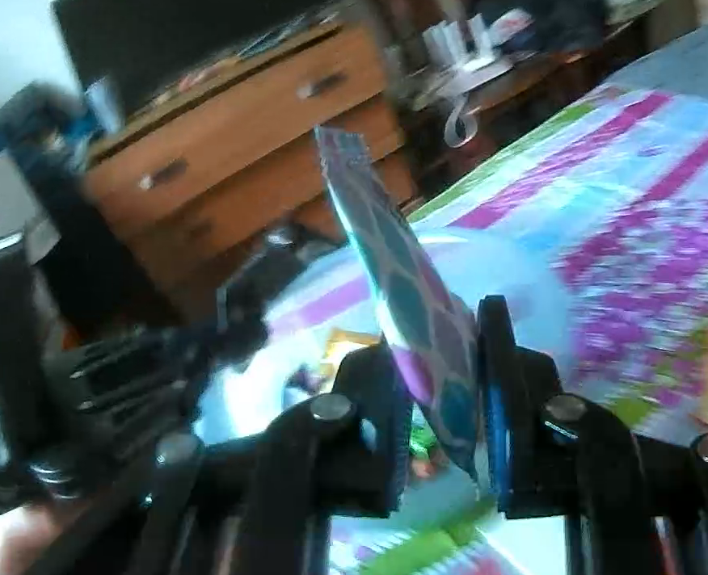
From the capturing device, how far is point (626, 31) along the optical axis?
1.586 meters

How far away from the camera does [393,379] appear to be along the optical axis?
100 millimetres

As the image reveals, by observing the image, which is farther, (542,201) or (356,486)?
(542,201)

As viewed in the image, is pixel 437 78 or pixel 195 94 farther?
pixel 437 78

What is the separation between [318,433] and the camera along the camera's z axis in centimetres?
8.3

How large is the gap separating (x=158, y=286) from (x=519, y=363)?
4.145 feet

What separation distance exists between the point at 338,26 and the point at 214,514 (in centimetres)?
130.2

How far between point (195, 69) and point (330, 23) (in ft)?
1.321

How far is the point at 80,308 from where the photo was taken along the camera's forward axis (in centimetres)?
111.5

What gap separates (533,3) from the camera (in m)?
1.500

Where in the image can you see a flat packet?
[409, 277]

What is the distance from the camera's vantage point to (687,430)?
13.92 inches

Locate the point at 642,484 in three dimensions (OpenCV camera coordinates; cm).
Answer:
(4.1, 3.2, 6.2)

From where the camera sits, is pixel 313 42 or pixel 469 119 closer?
pixel 313 42

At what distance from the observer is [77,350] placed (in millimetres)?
267

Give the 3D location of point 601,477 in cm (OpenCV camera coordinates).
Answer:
(3.5, 3.1, 6.5)

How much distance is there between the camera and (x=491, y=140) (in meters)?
1.460
